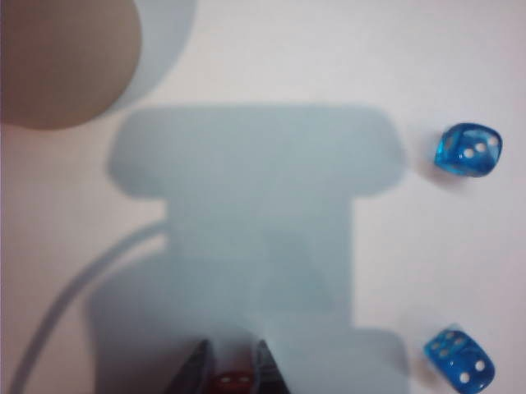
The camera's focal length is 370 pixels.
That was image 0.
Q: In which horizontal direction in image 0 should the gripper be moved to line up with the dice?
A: Right.
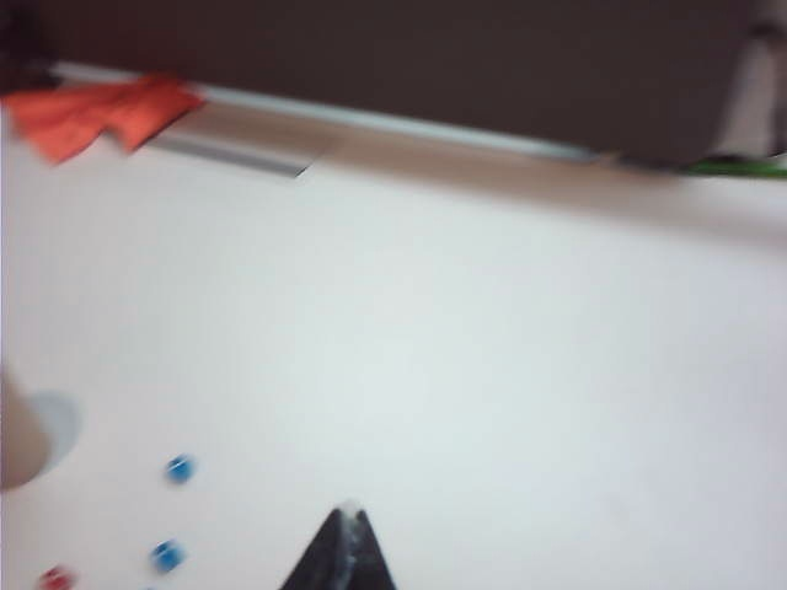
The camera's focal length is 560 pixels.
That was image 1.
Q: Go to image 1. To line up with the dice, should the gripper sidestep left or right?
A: Left.
